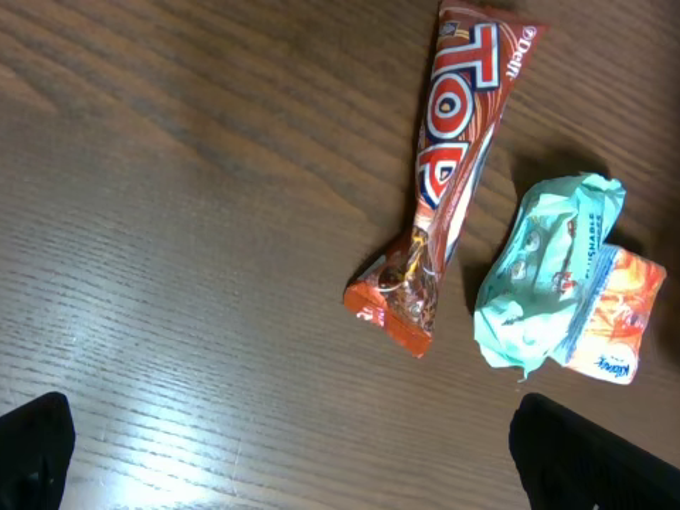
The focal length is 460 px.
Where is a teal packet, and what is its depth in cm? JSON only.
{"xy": [534, 288], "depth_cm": 24.5}
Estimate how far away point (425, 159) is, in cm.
22.1
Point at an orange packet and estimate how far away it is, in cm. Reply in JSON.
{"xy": [488, 41], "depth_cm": 21.5}
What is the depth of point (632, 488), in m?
0.062
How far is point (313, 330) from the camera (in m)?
0.260
